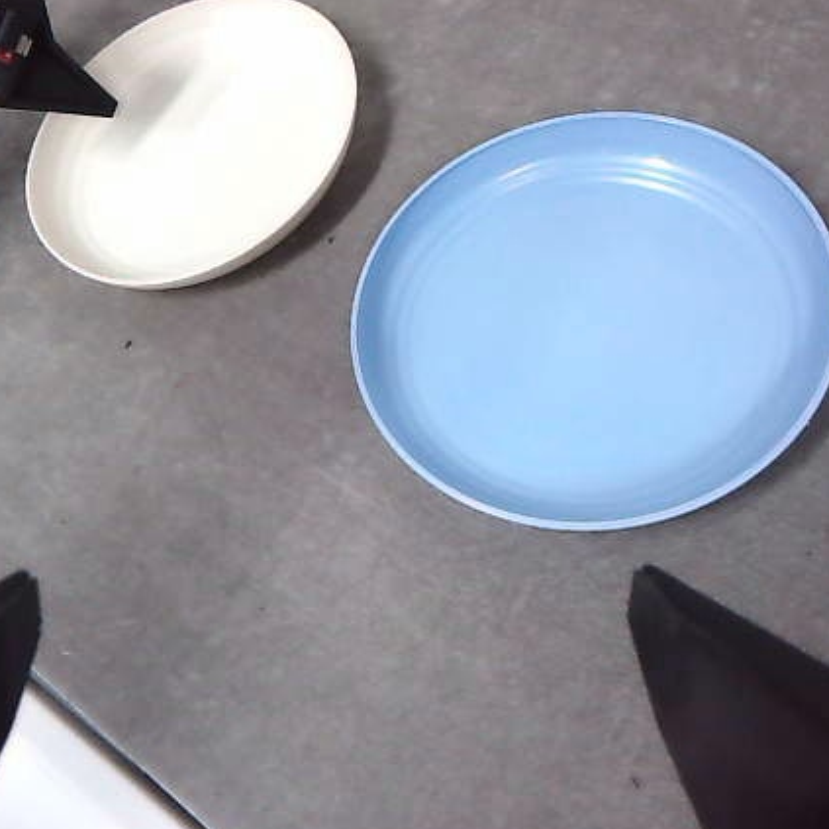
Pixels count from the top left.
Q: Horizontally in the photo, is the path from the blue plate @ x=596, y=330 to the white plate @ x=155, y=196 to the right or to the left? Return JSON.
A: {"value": "left"}
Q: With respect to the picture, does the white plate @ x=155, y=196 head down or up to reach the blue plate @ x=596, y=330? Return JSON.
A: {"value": "down"}
